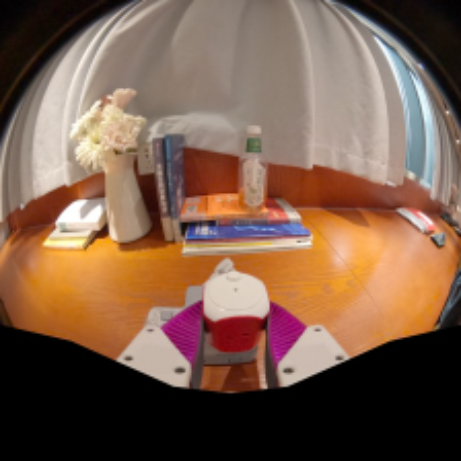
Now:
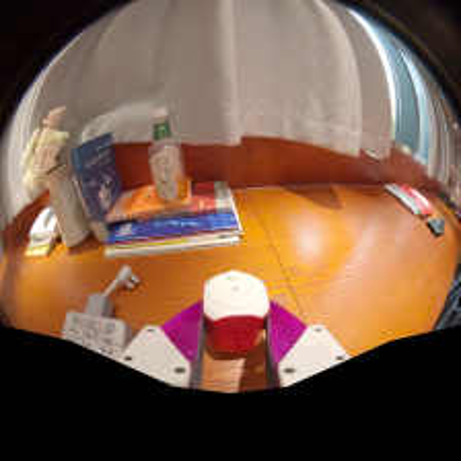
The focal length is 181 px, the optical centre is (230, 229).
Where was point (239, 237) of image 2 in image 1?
[311, 242]
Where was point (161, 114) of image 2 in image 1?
[255, 131]
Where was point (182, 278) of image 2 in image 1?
[277, 272]
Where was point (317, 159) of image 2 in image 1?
[350, 187]
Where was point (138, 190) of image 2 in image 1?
[205, 197]
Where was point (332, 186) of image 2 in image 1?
[358, 209]
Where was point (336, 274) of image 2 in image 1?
[378, 268]
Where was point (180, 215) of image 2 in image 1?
[259, 221]
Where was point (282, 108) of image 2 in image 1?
[331, 143]
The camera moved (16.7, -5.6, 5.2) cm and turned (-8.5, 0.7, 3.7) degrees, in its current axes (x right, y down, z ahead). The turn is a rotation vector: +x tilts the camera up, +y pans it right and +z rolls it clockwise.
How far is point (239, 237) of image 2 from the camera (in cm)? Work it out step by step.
Same point in image 1: (311, 242)
Lens distortion: too large to triangulate
Depth by eye ≈ 34.9 cm
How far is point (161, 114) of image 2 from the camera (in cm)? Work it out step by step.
Same point in image 1: (255, 131)
Lens distortion: too large to triangulate
Depth by eye ≈ 26.5 cm
